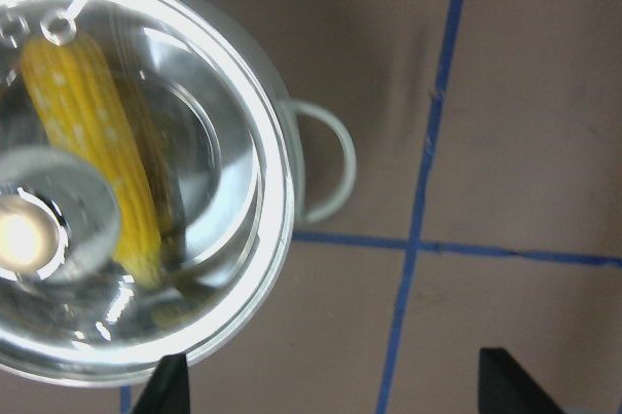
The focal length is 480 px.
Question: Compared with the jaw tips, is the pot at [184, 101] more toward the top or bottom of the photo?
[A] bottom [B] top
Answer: [B] top

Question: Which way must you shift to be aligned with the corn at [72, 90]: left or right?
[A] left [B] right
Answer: [A] left

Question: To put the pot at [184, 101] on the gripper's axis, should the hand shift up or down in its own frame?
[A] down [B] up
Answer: [B] up

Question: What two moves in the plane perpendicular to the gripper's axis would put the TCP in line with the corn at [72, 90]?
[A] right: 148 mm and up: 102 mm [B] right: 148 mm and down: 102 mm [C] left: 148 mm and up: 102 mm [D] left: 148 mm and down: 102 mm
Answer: [C] left: 148 mm and up: 102 mm

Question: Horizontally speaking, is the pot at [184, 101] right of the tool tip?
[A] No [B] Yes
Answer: [A] No

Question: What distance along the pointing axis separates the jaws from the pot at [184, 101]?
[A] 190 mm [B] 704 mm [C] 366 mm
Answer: [A] 190 mm

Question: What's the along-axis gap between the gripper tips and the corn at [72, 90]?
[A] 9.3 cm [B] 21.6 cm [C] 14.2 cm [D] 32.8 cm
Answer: [C] 14.2 cm

